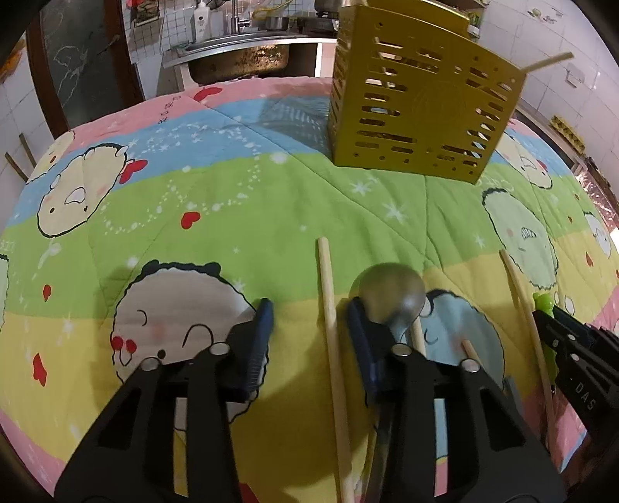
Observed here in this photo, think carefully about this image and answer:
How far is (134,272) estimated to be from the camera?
0.397ft

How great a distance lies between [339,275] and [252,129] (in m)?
0.16

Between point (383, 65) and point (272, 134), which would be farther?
point (272, 134)

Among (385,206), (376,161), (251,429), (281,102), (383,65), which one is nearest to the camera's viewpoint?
(251,429)

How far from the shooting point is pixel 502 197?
182mm

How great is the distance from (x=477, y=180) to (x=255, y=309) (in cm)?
23.2

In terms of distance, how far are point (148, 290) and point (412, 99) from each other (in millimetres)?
213

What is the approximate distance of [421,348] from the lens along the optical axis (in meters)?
0.11

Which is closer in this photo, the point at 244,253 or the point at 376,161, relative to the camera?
the point at 244,253

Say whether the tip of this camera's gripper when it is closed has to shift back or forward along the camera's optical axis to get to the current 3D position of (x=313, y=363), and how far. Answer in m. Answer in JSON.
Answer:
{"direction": "back", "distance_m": 0.025}

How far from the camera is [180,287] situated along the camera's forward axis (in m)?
0.12

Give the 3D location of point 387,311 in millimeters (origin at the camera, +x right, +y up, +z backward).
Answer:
(37, -31, -107)

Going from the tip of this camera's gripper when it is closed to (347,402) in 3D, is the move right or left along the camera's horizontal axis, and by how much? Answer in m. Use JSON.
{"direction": "right", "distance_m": 0.018}

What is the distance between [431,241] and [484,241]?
54mm

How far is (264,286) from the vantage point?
12.5cm

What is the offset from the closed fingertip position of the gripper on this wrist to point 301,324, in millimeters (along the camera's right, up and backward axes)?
(-4, -4, 15)

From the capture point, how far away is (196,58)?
0.55 meters

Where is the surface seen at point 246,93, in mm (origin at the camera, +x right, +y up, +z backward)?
(-79, 192, -247)

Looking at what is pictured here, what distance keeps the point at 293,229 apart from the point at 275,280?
0.04m

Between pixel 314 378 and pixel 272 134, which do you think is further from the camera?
pixel 272 134

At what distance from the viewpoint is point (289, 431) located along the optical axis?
8.6 cm

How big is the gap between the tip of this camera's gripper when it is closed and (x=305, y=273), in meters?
0.02

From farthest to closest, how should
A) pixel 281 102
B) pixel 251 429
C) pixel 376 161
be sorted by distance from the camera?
pixel 281 102
pixel 376 161
pixel 251 429

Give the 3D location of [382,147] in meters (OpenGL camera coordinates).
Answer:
(0.057, 0.077, -0.171)

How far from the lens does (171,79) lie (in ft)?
3.07

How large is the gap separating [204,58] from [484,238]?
1.02 meters

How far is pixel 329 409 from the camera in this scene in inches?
3.67
